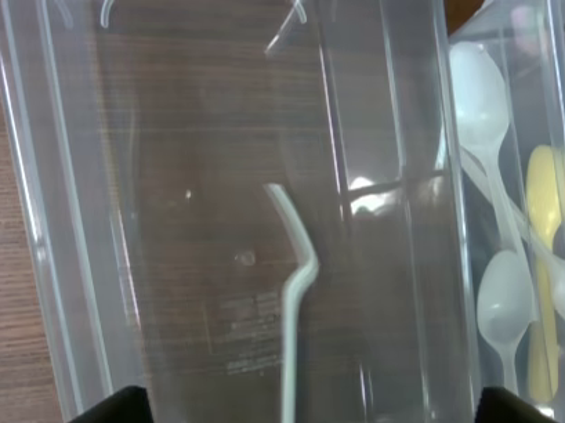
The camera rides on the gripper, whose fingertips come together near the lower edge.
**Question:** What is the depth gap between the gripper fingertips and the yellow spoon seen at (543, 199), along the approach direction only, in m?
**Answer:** 0.188 meters

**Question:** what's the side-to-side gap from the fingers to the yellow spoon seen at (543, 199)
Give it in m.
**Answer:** Right by 0.138 meters

